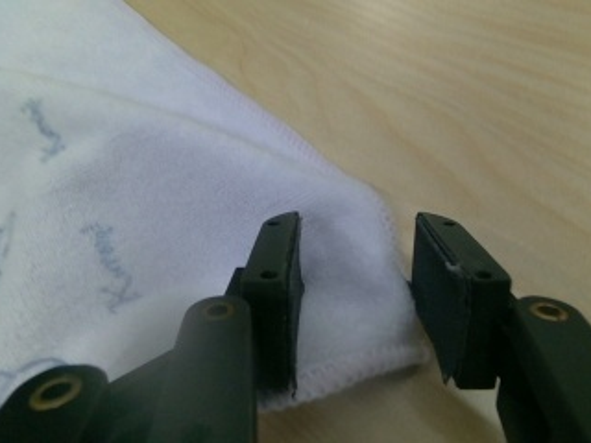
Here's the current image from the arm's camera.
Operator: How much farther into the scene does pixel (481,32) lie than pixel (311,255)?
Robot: 48 mm.
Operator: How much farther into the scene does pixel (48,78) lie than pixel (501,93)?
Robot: 50 mm.
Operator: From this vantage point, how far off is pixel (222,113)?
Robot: 170 mm.
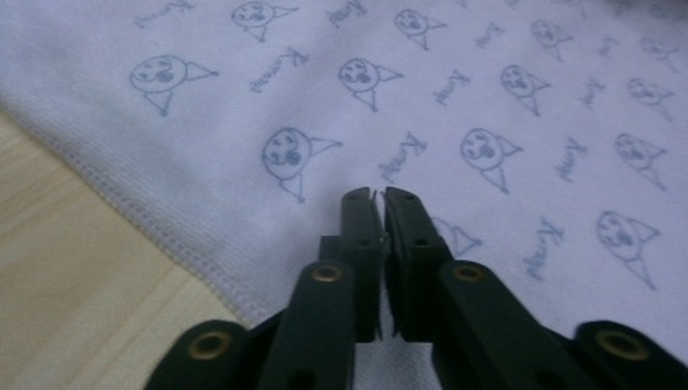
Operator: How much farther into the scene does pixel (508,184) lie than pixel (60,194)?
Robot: 41 mm.
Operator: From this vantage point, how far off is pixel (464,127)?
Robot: 161 mm.
